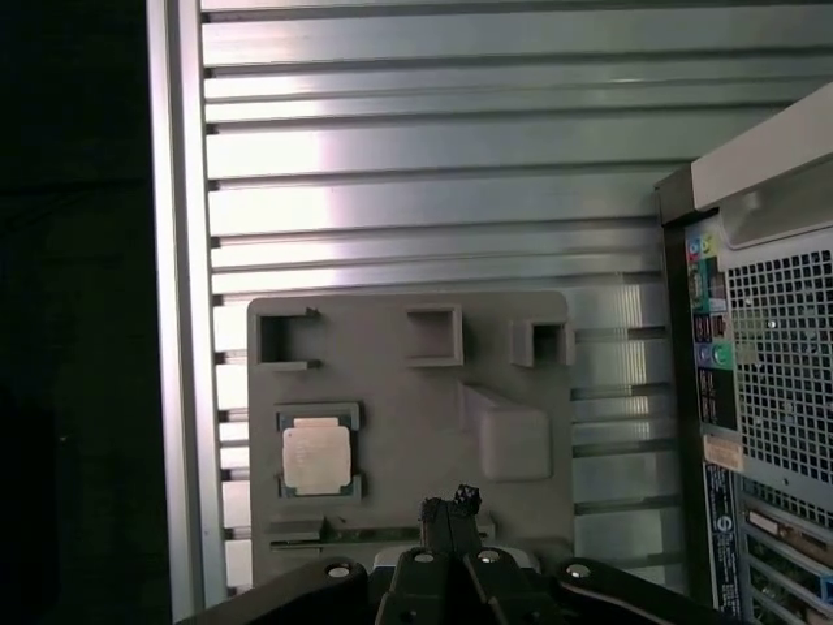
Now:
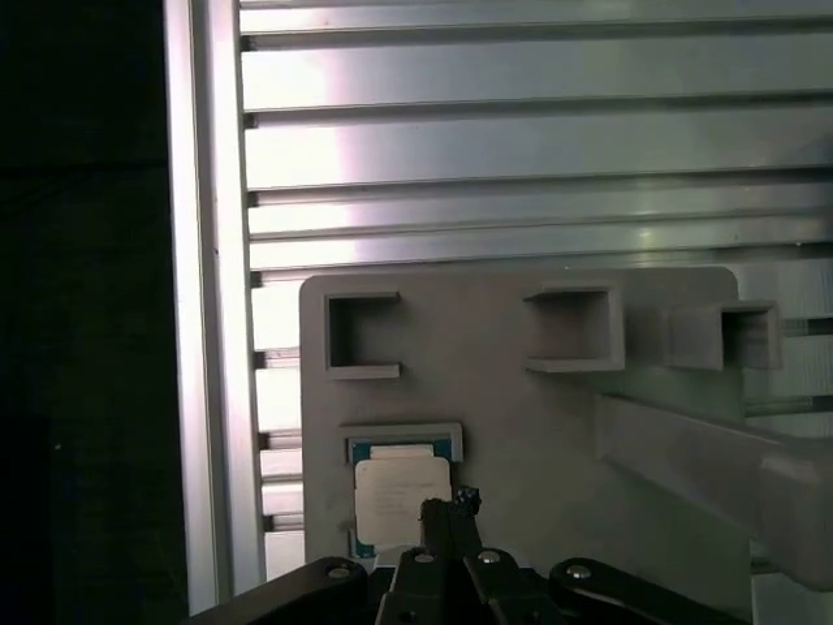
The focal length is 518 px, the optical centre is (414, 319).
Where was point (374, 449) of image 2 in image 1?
[296, 421]
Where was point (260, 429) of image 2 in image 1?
[220, 407]
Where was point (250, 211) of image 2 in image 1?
[213, 251]
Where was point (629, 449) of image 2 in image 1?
[469, 420]
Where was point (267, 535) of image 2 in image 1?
[224, 484]
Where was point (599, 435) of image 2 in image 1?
[461, 412]
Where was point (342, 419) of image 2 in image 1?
[276, 400]
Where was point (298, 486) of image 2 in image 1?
[246, 449]
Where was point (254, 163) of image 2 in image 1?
[216, 216]
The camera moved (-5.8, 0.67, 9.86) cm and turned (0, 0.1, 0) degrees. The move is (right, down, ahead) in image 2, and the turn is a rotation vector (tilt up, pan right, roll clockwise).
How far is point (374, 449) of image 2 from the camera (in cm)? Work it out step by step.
Match in image 1: (296, 421)
Lens distortion: small
Corrected for the turn = (296, 421) rotated by (0, -0.1, 0) degrees = (295, 421)
Shift in x = 295 - 374 = -79 px
Pixels from centre = 295 - 414 = -119 px
Depth = (focal length * move right - pixels from centre * move ahead) / shift = (518 * (-5.8) - (-119) * 9.86) / (-79) = (-3004.4 - (-1173.34)) / (-79) = -1831.06 / (-79) = 23.2 cm
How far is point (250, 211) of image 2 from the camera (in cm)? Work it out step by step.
Match in image 1: (213, 251)
Lens distortion: small
Corrected for the turn = (213, 251) rotated by (0, -0.1, 0) degrees = (212, 251)
Shift in y = 251 - 211 = 40 px
Pixels from centre = 251 - 319 = -68 px
Depth = (focal length * move down - pixels from centre * move ahead) / shift = (518 * 0.67 - (-68) * 9.86) / 40 = (347.06 - (-670.48)) / 40 = 1017.54 / 40 = 25.4 cm
